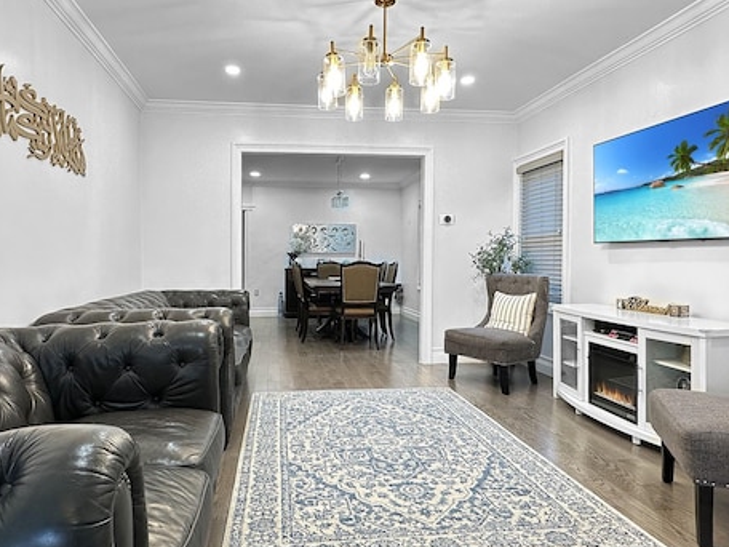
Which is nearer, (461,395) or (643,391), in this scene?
(643,391)

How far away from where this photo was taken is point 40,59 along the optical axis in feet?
10.4

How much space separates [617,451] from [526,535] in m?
1.31

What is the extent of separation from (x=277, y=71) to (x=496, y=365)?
2.98m

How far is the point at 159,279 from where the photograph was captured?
5753mm

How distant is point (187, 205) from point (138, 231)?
0.53m

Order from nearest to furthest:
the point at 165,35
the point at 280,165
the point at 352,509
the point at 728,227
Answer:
the point at 352,509, the point at 728,227, the point at 165,35, the point at 280,165

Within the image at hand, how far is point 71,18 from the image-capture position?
3.58 meters

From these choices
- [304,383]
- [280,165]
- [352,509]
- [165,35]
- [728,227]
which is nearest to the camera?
[352,509]

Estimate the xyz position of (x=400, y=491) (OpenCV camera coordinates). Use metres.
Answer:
(0.16, 0.98, 2.59)

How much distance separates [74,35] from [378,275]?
4.26 metres

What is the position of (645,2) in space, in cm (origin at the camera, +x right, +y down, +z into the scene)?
(165, -159, 351)

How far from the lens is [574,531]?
2225mm

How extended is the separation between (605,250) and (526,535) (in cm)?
290

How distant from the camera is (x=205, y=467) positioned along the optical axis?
1.85m

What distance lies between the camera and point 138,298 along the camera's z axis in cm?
445

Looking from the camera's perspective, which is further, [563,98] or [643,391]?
[563,98]

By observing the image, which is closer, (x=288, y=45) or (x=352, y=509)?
(x=352, y=509)

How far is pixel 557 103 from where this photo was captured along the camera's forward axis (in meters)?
5.34

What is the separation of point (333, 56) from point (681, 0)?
81.7 inches

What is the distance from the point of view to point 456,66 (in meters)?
4.63

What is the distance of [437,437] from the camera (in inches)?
134

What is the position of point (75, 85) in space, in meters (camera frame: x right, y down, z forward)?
(-1.80, -1.17, 3.77)
